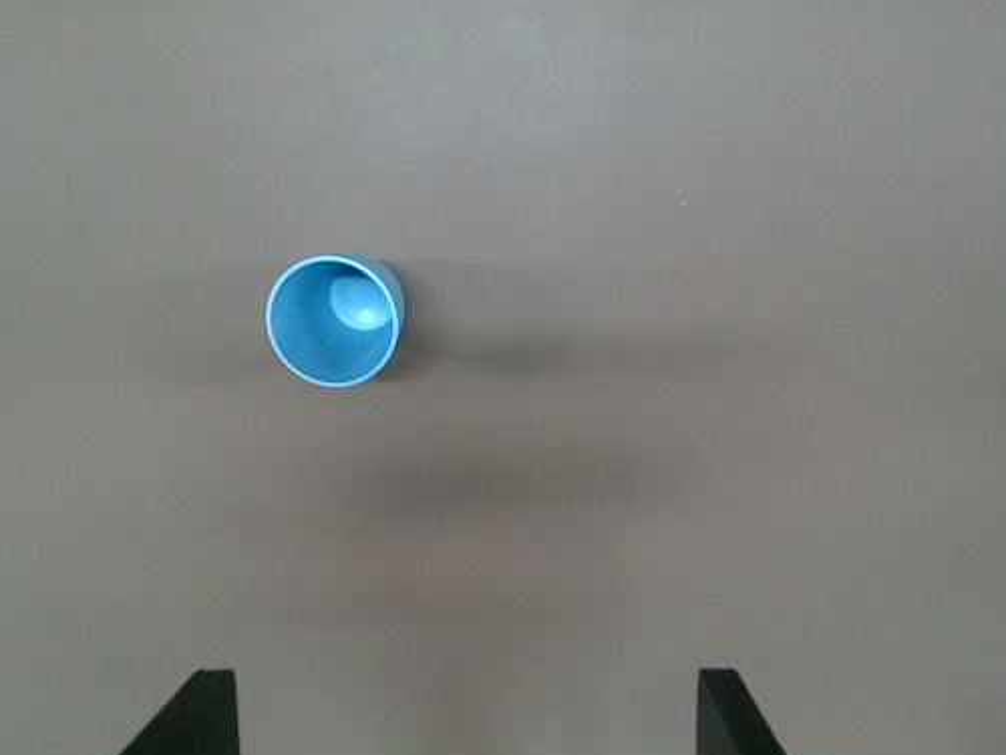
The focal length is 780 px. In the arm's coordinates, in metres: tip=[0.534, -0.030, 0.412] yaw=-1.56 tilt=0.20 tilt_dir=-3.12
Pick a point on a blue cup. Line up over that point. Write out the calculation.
Blue cup: at (337, 311)
Where the gripper would land: (503, 310)
Offset right in the image ~ -0.118 m
Offset up in the image ~ 0.003 m
Image right, in the arm's axes = (cos(yaw), sin(yaw)) = (cos(-1.56), sin(-1.56)) = (0.011, -1.000)
Image up, in the arm's axes = (-sin(yaw), cos(yaw)) = (1.000, 0.011)
Move = offset right * image right + offset up * image up = -0.118 * (0.011, -1.000) + 0.003 * (1.000, 0.011) = (0.002, 0.118) m
New position = tip + move = (0.534, -0.030) + (0.002, 0.118) = (0.536, 0.088) m
Distance to move = sqrt(0.002**2 + 0.118**2) = 0.118 m
Lined up before moving (within 0.02 m)? 0.118 >= 0.02, so no
